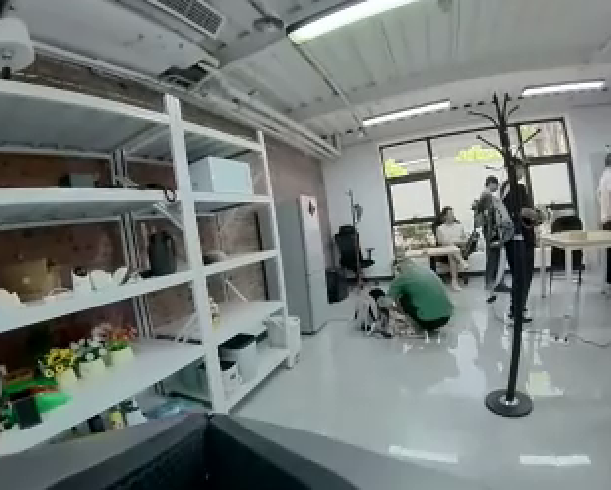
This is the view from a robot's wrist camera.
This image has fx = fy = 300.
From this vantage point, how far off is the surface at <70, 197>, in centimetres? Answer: It's roughly 83.1 cm from the lens.
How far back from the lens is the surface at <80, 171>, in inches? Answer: The surface at <80, 171> sits about 55.6 in away.
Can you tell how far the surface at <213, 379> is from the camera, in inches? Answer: Roughly 56.8 in from the viewpoint.
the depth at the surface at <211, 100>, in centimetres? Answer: It's 242.3 cm away.
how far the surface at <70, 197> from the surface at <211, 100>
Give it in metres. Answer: roughly 1.934 m
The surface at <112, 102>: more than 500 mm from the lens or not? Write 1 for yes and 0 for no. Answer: 1
